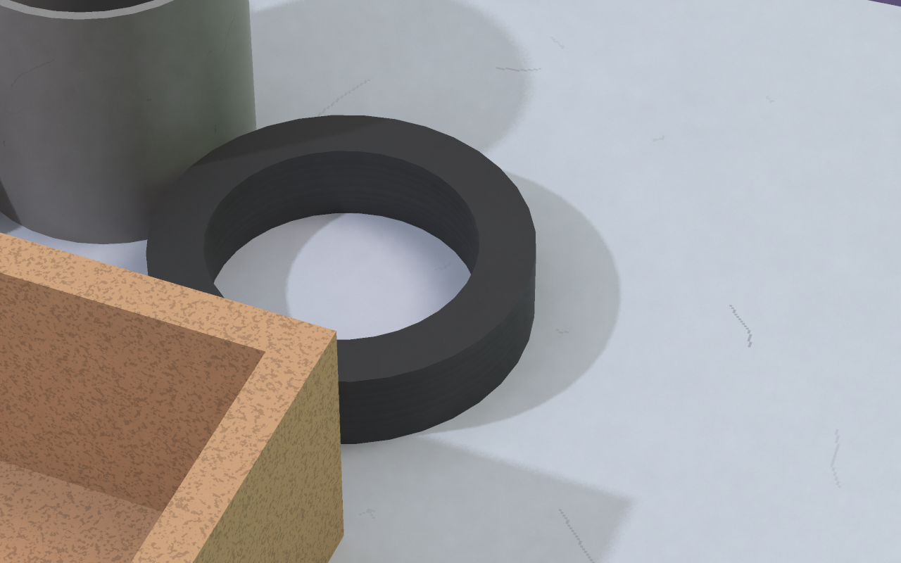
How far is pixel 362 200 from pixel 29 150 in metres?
0.097

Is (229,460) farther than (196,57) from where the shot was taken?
No

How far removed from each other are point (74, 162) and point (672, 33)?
0.658 ft

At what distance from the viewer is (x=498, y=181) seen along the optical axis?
2.760ft

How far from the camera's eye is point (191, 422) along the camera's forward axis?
0.750 metres

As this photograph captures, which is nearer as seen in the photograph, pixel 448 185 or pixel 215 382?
pixel 215 382

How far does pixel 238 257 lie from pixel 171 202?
0.098 ft

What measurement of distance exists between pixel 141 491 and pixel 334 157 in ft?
0.414

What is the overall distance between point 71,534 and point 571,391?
14.2 centimetres

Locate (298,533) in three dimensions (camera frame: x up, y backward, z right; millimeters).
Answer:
(-63, -741, -38)

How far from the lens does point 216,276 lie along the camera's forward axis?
847 millimetres

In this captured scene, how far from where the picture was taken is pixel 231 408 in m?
0.707

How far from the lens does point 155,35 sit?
810 millimetres

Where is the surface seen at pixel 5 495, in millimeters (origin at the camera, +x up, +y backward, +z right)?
(-56, -784, -116)

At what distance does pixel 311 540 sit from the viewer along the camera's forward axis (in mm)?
753

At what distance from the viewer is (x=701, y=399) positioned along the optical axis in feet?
2.669

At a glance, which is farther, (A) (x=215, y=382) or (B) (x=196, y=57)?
(B) (x=196, y=57)

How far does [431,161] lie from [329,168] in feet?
0.099

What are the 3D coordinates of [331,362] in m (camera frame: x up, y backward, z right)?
(-0.020, -0.729, -0.029)

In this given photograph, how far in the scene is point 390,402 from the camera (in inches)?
31.21

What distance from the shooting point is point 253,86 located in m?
0.869
